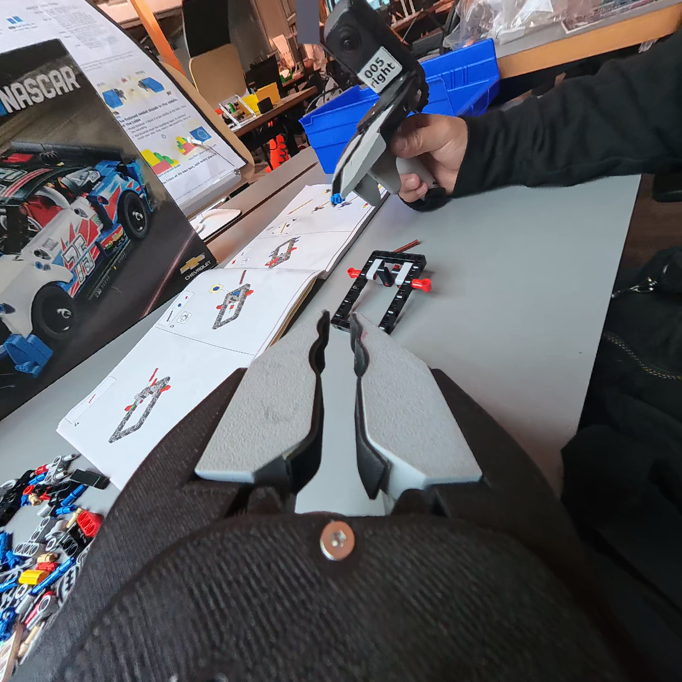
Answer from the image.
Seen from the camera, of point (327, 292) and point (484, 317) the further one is point (327, 292).
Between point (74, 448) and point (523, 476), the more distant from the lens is point (74, 448).
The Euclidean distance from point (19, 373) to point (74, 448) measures sixteen centimetres.
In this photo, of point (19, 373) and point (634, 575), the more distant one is point (19, 373).
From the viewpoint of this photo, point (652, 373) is sixteen centimetres away.
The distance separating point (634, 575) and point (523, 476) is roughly eleven centimetres.
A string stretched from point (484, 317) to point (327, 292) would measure sixteen centimetres.
